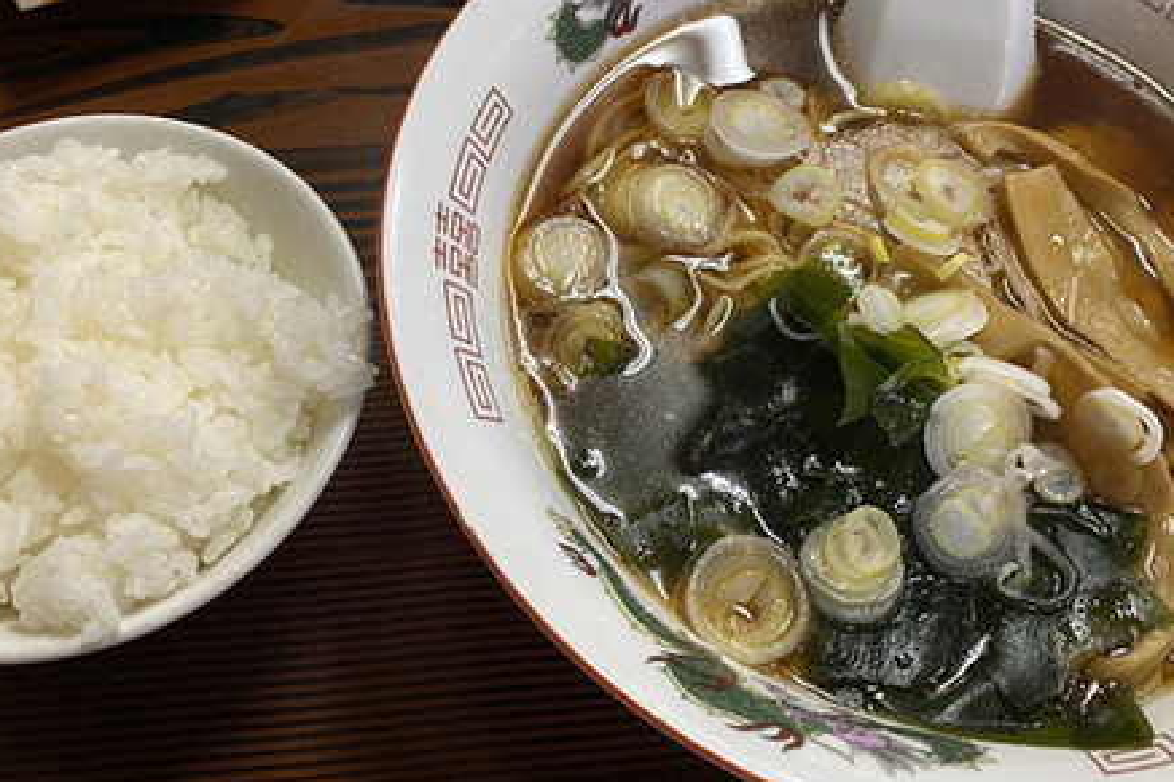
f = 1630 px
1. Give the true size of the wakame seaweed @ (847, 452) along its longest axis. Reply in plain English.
Somewhere around 11.6cm.
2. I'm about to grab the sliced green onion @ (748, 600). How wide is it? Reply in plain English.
I'd estimate 2.1cm.
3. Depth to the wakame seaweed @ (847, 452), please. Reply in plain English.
It's roughly 31.4cm from the lens.
